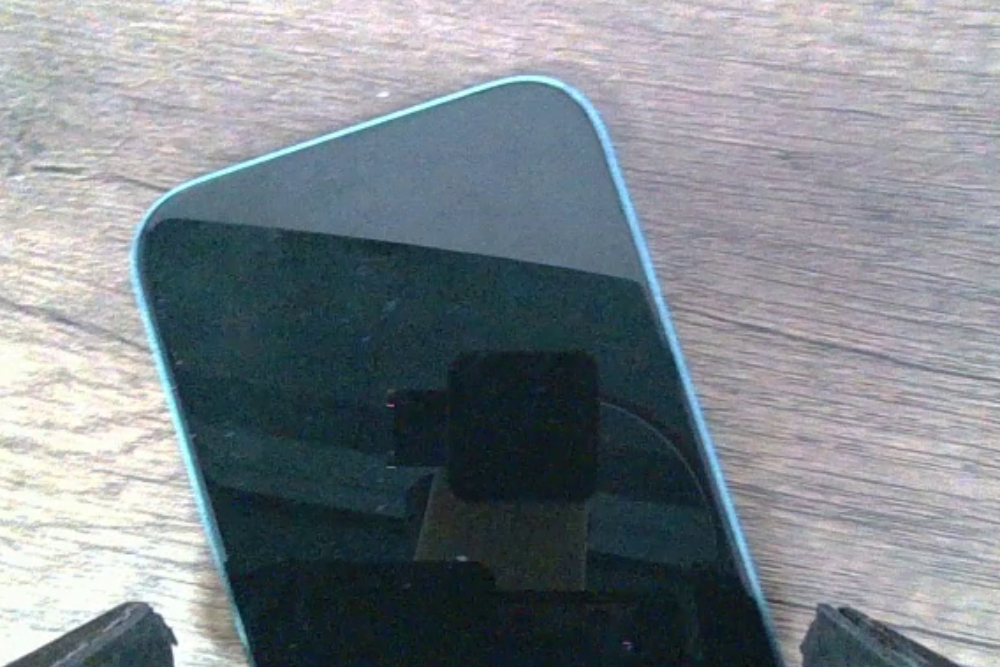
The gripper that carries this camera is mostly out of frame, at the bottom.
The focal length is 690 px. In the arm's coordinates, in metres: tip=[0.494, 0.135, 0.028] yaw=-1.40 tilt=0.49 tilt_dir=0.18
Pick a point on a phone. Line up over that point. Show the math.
Phone: pixel (476, 539)
Going straight down, the gripper lands at: (486, 640)
Error right in the picture ≈ -0.002 m
Error up in the picture ≈ 0.014 m
Picture right, in the arm's axes = (cos(yaw), sin(yaw)) = (cos(-1.40), sin(-1.40)) = (0.170, -0.985)
Picture up, in the arm's axes = (-sin(yaw), cos(yaw)) = (0.985, 0.170)
Move = error right * picture right + error up * picture up = -0.002 * (0.170, -0.985) + 0.014 * (0.985, 0.170) = (0.013, 0.004) m
Target = tip + move = (0.494, 0.135) + (0.013, 0.004) = (0.507, 0.139) m
Distance to move = sqrt(0.013^2 + 0.004^2) = 0.014 m
Lined up already (within 0.02 m)? 0.014 < 0.02, so yes
